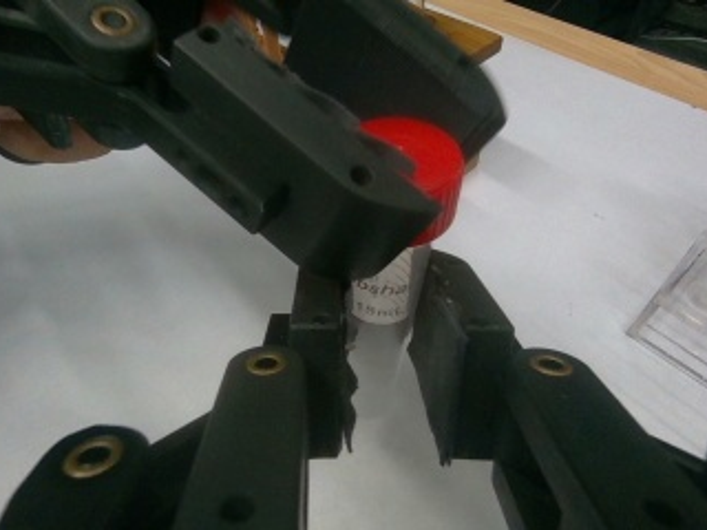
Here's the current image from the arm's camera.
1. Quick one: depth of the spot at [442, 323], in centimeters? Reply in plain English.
The estimated depth of the spot at [442, 323] from the camera is 8.2 cm.
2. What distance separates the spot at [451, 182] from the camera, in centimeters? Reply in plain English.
The spot at [451, 182] has a depth from the camera of 8.0 cm.
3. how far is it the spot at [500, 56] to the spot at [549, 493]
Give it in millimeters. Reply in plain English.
A straight line from the spot at [500, 56] to the spot at [549, 493] would be 411 mm long.
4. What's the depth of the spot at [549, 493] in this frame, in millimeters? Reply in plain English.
From where the picture was taken, the spot at [549, 493] is about 69 mm away.
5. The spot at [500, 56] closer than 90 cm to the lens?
yes
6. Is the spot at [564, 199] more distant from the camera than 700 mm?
no
